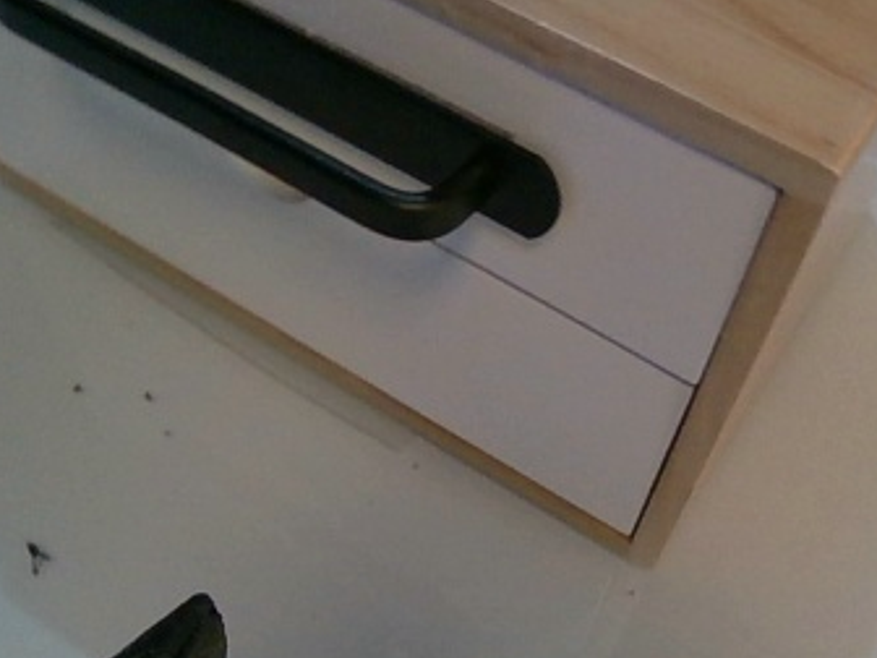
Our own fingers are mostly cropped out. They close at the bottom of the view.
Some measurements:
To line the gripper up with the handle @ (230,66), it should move 10.7 cm left and 0.4 cm up.
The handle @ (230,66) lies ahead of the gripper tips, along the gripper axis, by 23.6 cm.
